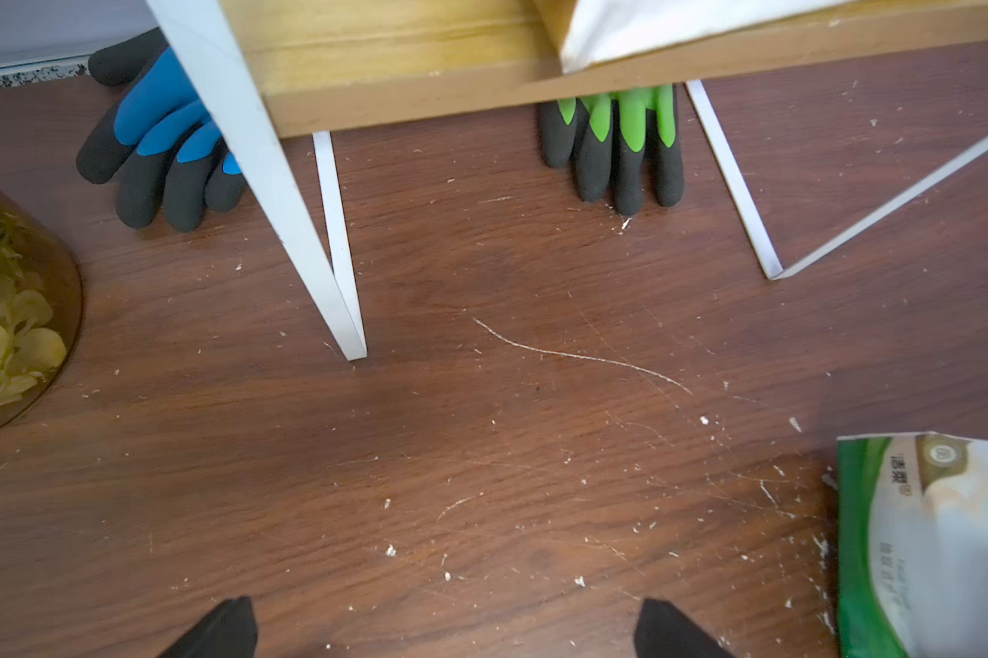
### If the blue glove located at [160, 136] tows the green glove located at [613, 147] behind it, which way is the pair heading in the image, right or left?
left

### In Hebrew reading order, which of the green glove located at [613, 147] or the blue glove located at [160, 136] would be read first?
the green glove

